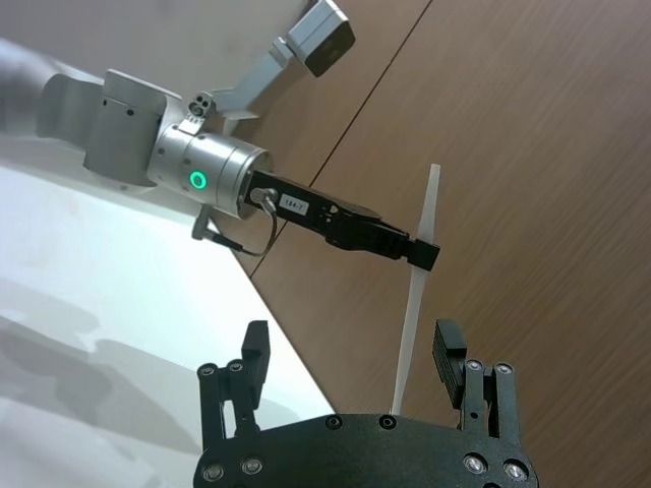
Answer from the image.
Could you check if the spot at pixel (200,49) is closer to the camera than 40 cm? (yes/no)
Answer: no
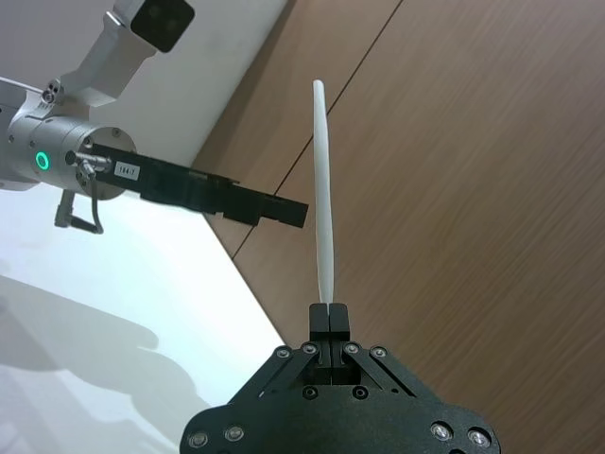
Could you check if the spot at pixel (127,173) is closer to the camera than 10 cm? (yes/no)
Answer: no
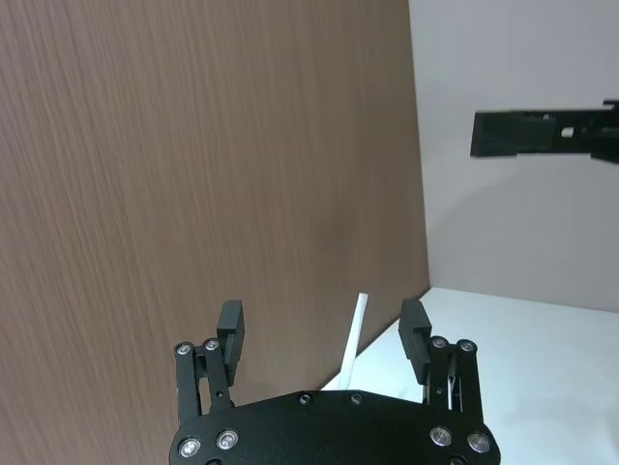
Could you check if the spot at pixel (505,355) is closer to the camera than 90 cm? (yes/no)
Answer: yes
